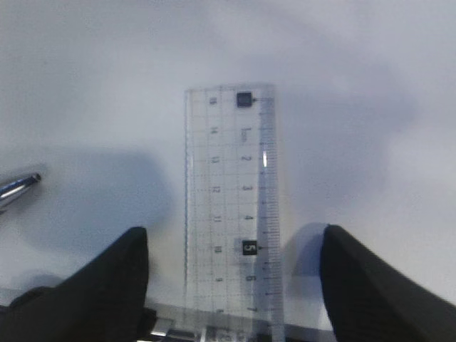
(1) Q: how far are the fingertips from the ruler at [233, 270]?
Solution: Around 7 mm
